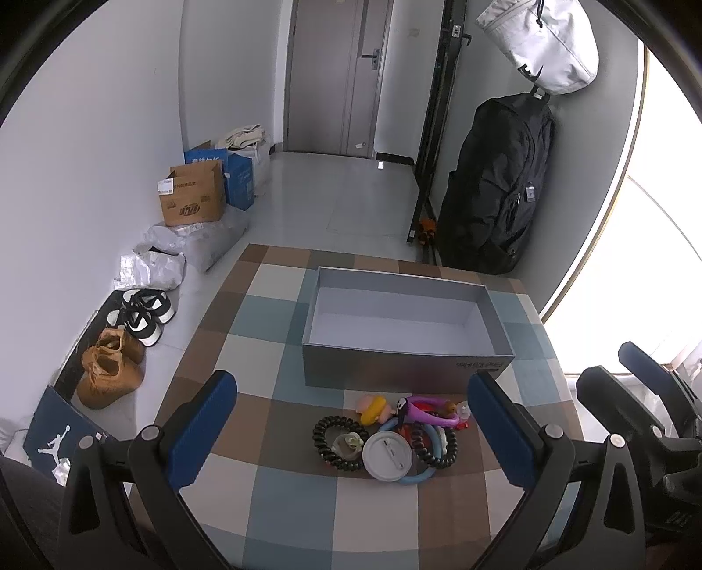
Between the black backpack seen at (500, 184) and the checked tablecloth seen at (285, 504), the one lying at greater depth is the black backpack.
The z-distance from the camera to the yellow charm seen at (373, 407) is 20.0 cm.
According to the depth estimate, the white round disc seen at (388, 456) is 18.0 cm from the camera.
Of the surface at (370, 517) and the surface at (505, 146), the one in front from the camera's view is the surface at (370, 517).
